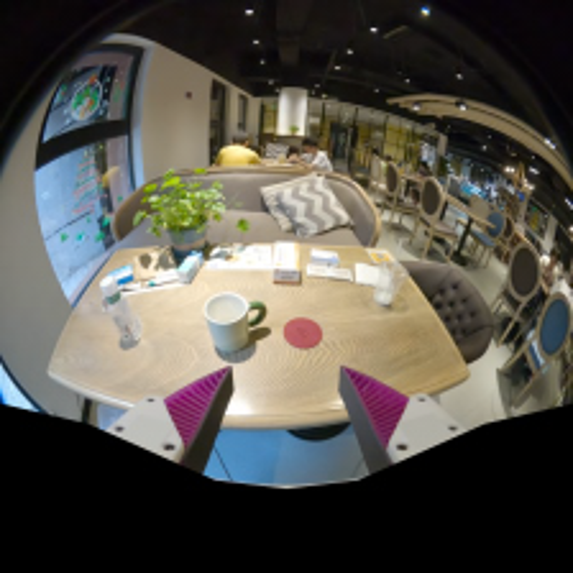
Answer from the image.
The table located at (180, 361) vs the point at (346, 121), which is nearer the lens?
the table located at (180, 361)

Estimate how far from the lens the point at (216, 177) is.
1.49 meters

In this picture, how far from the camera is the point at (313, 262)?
0.73 meters

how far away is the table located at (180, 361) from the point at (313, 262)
0.50 meters

